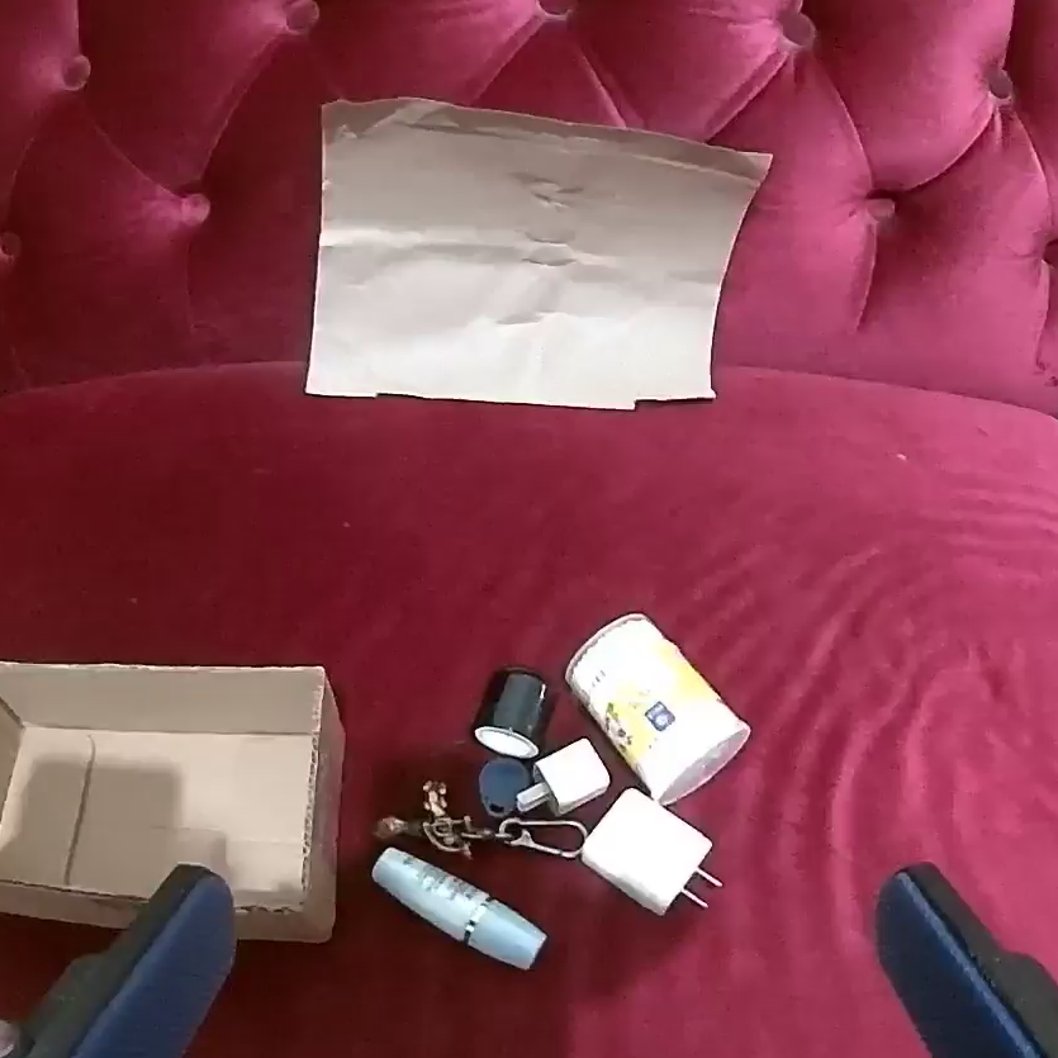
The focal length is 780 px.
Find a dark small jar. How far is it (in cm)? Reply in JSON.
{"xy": [516, 711], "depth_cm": 39.9}
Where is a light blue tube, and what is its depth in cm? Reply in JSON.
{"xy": [459, 905], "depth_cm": 35.1}
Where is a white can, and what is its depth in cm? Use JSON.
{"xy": [659, 705], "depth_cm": 37.9}
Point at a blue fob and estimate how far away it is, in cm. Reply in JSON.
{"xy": [506, 783], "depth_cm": 40.7}
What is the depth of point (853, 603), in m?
0.483
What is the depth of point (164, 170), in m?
0.465
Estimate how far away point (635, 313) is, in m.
0.569
